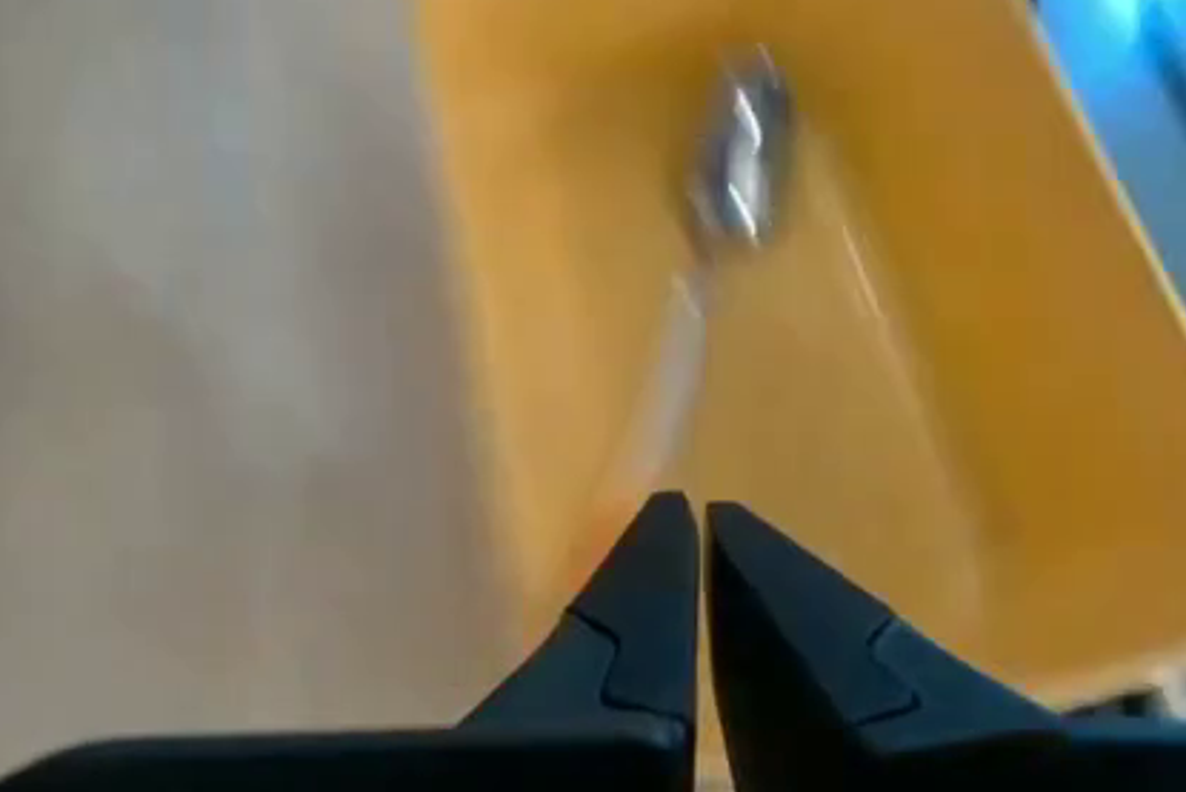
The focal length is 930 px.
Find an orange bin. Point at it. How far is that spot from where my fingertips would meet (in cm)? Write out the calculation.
Where the fingertips would meet: at (720, 533), depth ~ 10.9 cm
Orange bin: at (961, 413), depth ~ 24.8 cm
Ahead = object depth - fingertip depth = 24.8 - 10.9 = 13.9 cm
Right of the fingertips ~ 7.8 cm
Down from the fingertips ~ -0.8 cm
Distance = sqrt(ahead**2 + right**2 + down**2) = sqrt(13.9**2 + 7.8**2 + (-0.8)**2) = 16.0 cm
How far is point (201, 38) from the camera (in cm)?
26.6
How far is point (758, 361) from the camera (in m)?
0.257
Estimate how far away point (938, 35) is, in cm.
23.3
